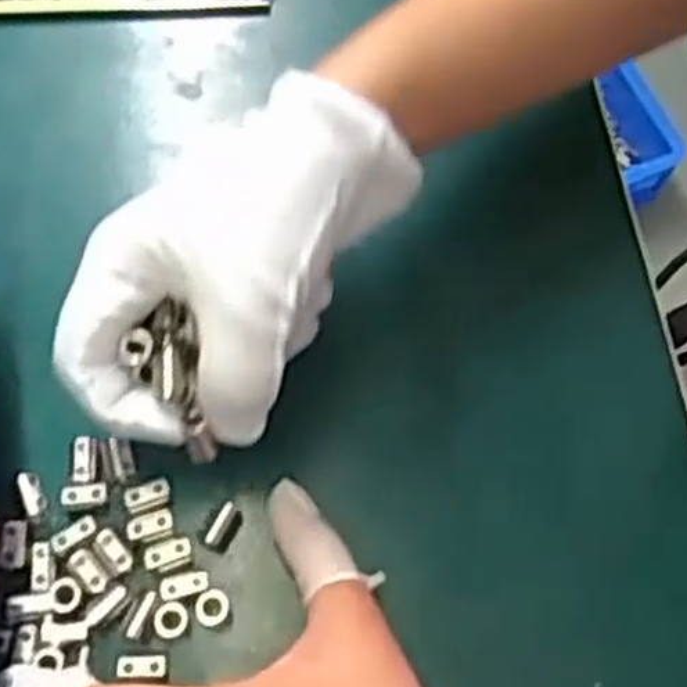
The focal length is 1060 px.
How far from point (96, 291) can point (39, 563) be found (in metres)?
0.094

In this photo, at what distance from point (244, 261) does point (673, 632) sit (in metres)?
0.189

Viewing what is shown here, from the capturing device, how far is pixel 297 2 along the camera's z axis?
45.0 centimetres

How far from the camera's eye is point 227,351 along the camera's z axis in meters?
0.307

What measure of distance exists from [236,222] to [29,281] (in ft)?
0.513

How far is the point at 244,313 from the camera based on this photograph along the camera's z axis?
302mm

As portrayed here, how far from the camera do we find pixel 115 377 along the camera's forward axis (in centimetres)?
32.4

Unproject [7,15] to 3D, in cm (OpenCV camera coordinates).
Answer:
(-14.5, -14.0, 43.6)

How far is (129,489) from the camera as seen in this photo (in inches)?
14.28

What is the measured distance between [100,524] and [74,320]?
0.076 meters

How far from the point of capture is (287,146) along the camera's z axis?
311mm

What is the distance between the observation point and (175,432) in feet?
1.076

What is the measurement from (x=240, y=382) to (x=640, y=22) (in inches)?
7.45

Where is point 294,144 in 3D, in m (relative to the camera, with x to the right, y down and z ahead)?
(-0.015, -0.059, 0.310)

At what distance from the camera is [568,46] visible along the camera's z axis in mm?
357

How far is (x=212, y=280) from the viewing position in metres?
0.304

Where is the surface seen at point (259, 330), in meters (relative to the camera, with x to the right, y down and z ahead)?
(-0.024, -0.004, 0.304)

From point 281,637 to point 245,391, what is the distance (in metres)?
0.090
